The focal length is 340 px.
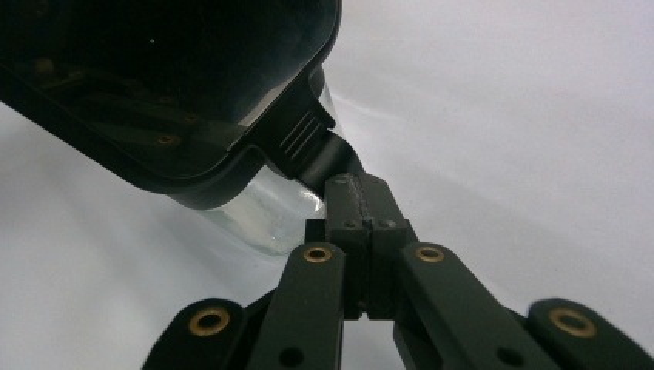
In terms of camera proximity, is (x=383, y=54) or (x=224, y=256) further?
(x=383, y=54)

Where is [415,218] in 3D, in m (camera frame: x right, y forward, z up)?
(0.043, 0.160, -0.016)

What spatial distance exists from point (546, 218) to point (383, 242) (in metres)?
0.108

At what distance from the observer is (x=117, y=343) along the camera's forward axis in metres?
0.173

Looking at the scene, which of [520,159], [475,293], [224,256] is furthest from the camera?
[224,256]

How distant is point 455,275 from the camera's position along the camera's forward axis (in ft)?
0.204

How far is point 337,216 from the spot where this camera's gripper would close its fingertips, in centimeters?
3.4

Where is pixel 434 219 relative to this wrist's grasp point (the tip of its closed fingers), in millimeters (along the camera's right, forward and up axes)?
(42, 45, -10)

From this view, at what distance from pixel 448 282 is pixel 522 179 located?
11.8cm

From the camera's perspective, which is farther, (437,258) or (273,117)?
(273,117)

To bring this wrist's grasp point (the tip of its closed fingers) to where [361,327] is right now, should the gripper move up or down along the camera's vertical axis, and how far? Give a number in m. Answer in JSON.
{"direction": "down", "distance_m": 0.055}

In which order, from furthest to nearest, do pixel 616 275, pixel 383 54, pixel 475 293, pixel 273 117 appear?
pixel 383 54 > pixel 616 275 > pixel 273 117 > pixel 475 293

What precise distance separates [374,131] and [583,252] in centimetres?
11.0

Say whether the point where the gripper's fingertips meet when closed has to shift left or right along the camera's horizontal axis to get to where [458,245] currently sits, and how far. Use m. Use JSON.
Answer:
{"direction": "right", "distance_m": 0.050}

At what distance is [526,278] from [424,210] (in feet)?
0.163

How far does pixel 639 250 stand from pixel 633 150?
46mm

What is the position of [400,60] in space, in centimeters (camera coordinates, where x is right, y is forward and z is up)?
(4.6, 20.7, 7.7)

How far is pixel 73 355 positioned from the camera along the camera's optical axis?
0.581 ft

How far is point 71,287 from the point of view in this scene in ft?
0.649

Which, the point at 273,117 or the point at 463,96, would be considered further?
the point at 463,96

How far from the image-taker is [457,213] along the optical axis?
0.155 metres

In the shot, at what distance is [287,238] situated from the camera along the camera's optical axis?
0.569ft

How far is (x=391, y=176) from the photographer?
173mm

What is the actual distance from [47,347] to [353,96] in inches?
8.83

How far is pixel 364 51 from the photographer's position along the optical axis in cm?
22.0

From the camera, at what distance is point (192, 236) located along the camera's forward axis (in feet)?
0.625

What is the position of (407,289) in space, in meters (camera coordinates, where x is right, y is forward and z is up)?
(0.016, 0.065, -0.020)
